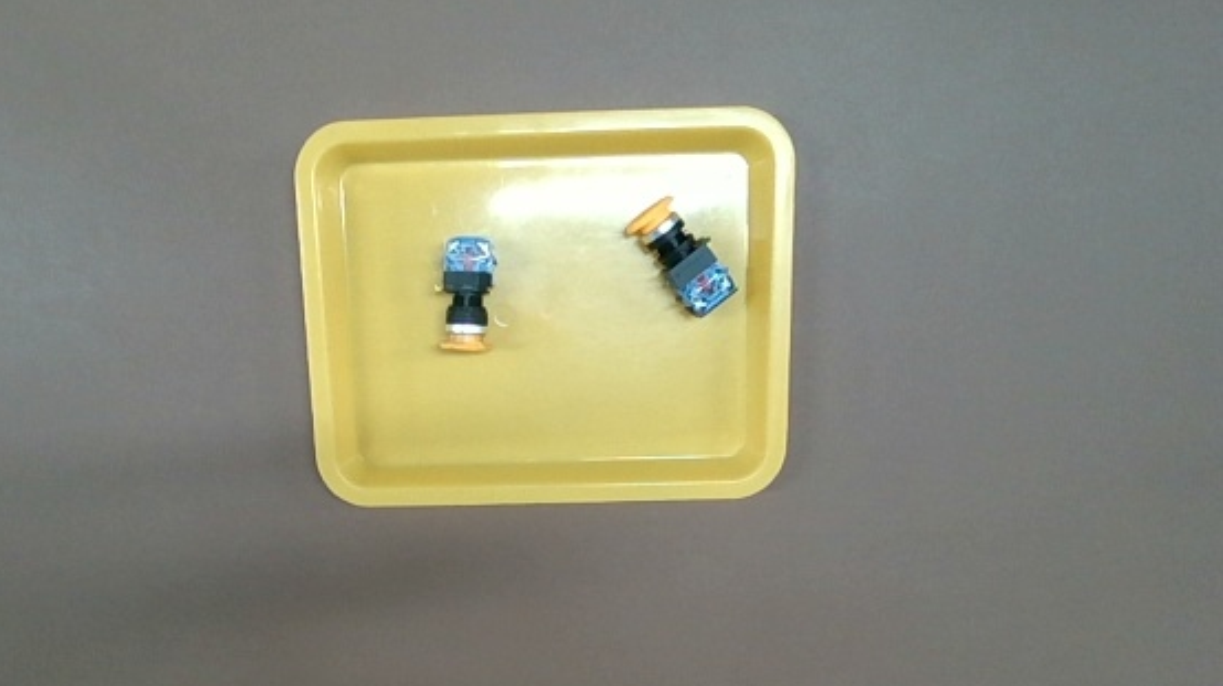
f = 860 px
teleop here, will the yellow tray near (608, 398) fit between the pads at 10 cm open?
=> no
